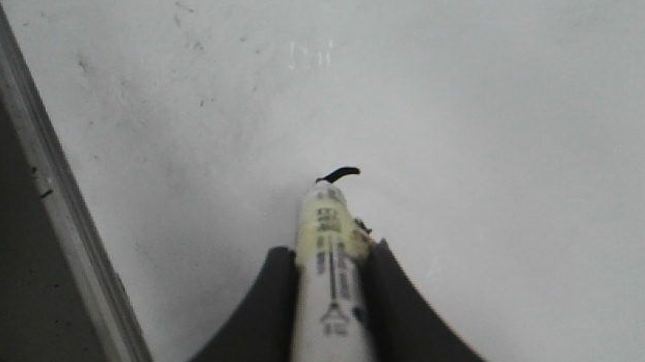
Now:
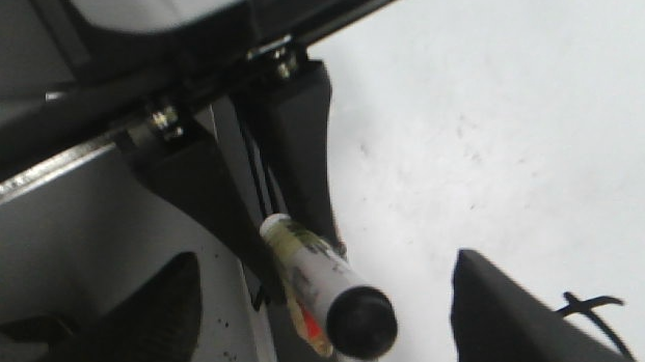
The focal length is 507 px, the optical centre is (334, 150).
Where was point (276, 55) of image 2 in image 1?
out of view
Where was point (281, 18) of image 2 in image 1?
moved
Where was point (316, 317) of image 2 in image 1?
moved
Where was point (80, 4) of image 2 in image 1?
moved
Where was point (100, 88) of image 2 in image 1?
moved
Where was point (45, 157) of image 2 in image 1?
moved
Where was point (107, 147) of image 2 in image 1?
moved
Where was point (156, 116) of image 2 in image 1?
out of view
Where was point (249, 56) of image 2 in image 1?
out of view
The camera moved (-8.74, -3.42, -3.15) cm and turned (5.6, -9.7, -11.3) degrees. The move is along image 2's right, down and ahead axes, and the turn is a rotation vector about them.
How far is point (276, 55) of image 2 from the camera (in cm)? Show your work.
Match in image 1: out of view, so can't triangulate
Depth by eye ≈ 14.2 cm
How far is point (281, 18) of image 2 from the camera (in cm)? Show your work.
Match in image 1: it moved, so can't triangulate
Depth by eye ≈ 13.0 cm
